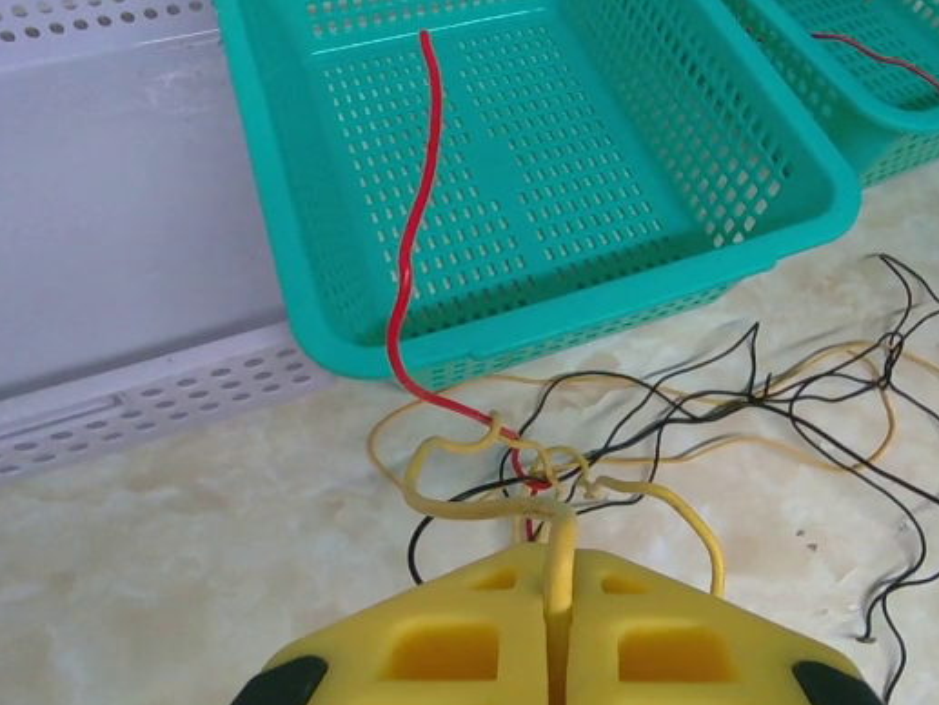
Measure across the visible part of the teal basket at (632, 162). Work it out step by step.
Real size: about 25.7 cm
Edges: (253, 158), (748, 41)
Size in pixels = sqrt((748 - 253)^2 + (158 - 41)^2) = 509 px
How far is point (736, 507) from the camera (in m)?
0.359
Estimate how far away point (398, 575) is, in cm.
33.2
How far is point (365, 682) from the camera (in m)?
0.061
